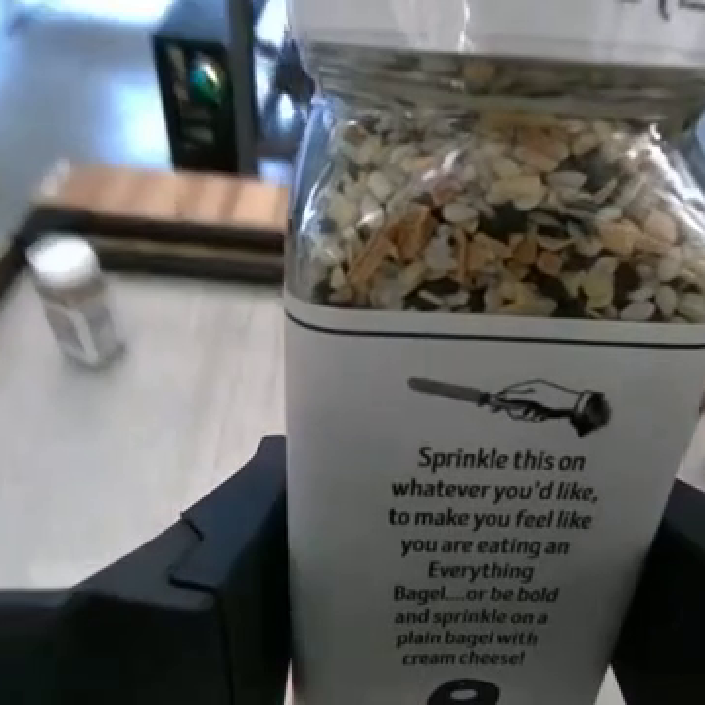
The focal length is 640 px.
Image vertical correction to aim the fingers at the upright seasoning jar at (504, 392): up
